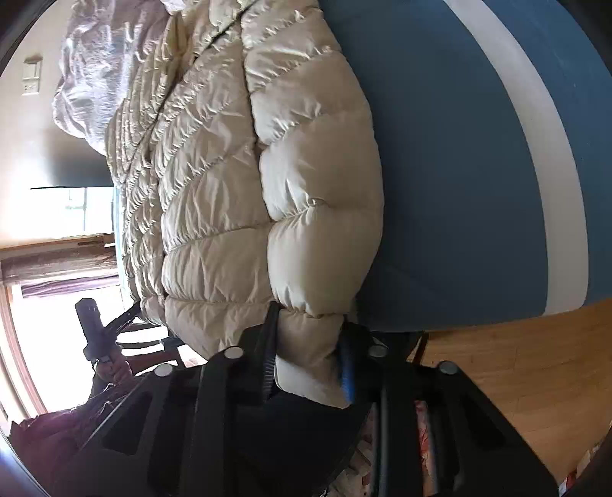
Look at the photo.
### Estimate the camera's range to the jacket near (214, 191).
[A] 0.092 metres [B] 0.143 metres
B

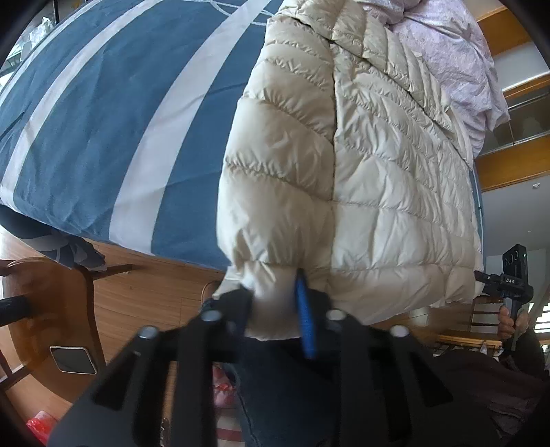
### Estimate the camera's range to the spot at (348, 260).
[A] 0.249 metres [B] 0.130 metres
B

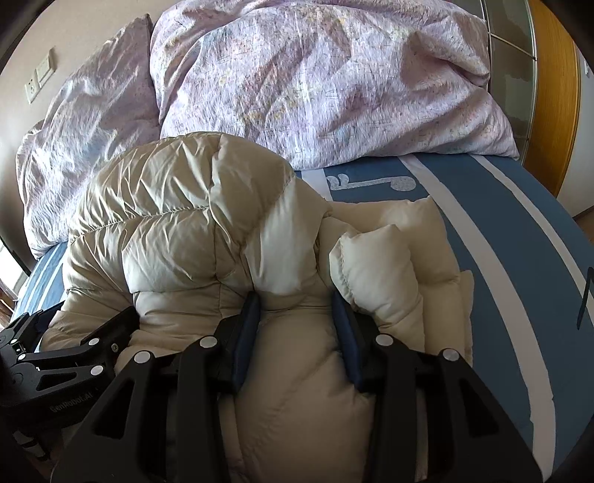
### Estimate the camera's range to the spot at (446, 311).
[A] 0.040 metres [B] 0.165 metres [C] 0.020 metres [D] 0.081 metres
D

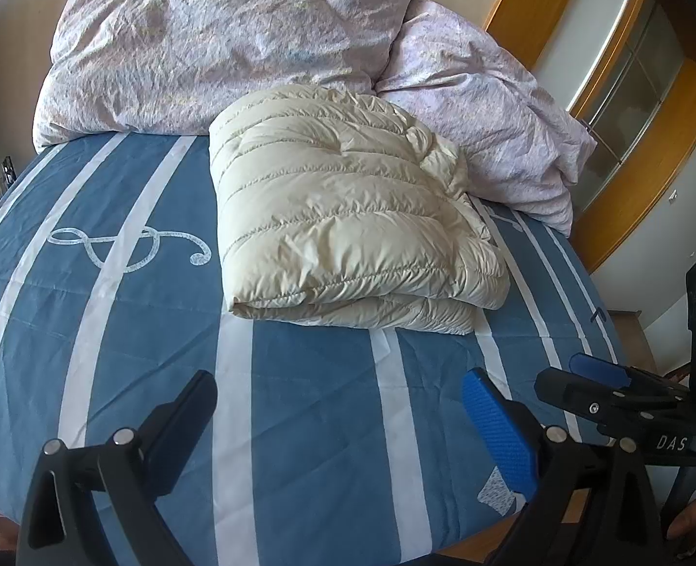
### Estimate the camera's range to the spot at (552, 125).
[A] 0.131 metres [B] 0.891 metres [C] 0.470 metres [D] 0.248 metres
C

